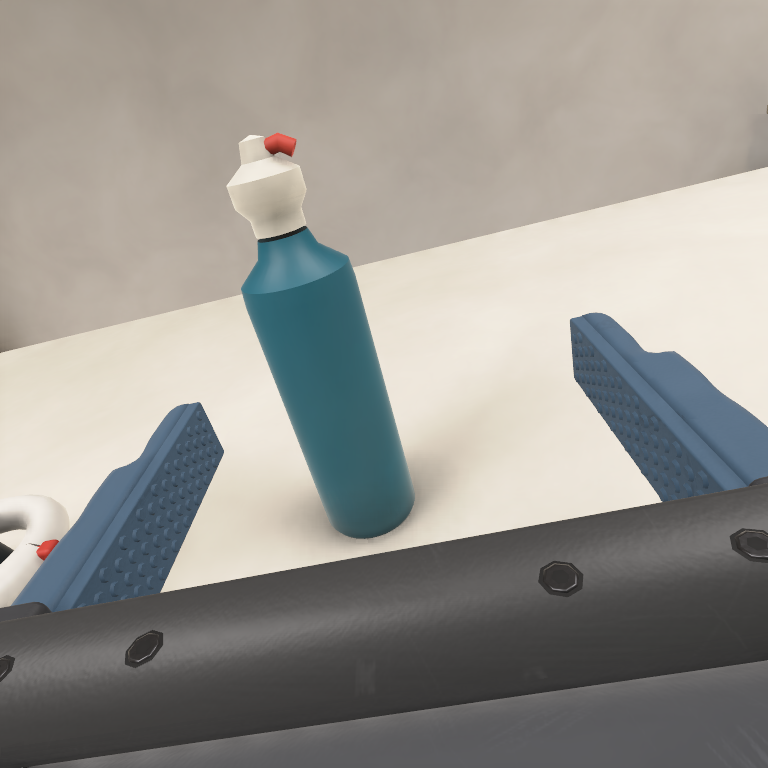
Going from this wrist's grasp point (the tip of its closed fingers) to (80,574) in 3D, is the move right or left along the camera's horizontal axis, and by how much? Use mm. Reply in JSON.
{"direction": "left", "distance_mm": 59}

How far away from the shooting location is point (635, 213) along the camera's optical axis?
0.77 metres

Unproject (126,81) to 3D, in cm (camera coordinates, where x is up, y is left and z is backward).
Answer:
(97.4, 82.9, -162.4)

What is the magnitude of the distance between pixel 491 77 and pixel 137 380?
5.035 ft

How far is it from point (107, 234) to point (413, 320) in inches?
66.68

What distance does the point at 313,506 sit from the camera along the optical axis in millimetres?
354

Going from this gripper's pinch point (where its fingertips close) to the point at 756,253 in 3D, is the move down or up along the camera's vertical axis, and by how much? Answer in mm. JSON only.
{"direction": "up", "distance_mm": 142}

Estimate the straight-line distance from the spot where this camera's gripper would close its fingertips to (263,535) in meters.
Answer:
0.23

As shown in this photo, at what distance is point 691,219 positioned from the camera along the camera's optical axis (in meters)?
0.69

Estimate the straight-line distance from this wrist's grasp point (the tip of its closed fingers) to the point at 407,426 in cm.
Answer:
26.4

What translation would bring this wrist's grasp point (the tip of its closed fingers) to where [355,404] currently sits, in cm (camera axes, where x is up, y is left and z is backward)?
(-0.9, 1.6, -11.8)

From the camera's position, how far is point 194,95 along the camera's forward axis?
5.396 feet

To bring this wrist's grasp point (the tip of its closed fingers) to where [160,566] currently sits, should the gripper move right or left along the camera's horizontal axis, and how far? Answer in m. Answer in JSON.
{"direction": "left", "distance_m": 0.052}

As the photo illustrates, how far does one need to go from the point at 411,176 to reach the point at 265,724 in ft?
6.17

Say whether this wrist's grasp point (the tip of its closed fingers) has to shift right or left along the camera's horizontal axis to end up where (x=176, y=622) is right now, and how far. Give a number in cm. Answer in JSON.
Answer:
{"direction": "left", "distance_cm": 2.7}

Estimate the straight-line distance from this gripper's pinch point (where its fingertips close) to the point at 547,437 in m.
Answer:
0.24

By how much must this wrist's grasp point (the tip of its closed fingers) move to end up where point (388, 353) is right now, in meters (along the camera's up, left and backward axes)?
(0.035, -0.005, -0.393)

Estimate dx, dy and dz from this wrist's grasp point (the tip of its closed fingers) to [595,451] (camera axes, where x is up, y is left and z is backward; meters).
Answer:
(-0.043, -0.140, -0.182)

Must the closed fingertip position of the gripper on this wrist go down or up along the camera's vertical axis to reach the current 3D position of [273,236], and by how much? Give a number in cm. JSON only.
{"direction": "up", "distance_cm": 7.2}

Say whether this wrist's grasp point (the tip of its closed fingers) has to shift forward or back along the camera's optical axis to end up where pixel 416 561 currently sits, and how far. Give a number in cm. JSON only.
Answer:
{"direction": "back", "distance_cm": 9.0}
